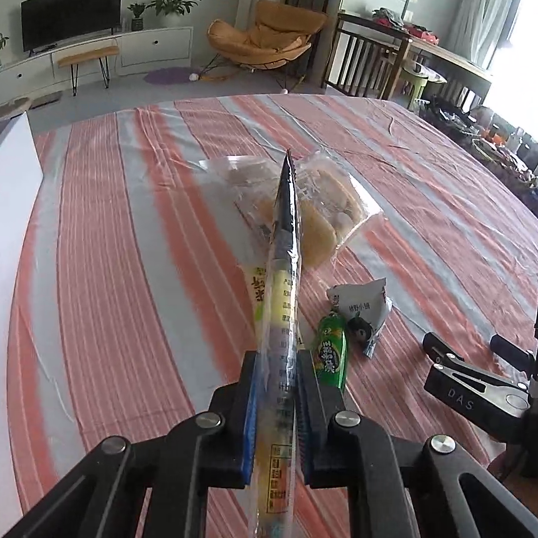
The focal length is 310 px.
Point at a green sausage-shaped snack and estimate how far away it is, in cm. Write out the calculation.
Position in the image: (331, 350)
Endpoints: (313, 348), (347, 351)
Size in pixels = √((347 - 313)² + (351 - 348)²) = 34 px
Actual size ≈ 2.4 cm
Depth = focal length · actual size / size in pixels = 310 · 2.4 / 34 = 21.9 cm
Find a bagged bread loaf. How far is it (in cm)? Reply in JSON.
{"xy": [322, 217], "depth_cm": 25.0}
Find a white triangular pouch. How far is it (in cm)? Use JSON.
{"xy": [365, 310], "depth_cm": 22.5}
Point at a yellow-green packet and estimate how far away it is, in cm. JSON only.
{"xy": [255, 290], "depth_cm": 23.9}
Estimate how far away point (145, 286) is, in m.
0.241
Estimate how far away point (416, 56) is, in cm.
202.2
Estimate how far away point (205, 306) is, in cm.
24.0
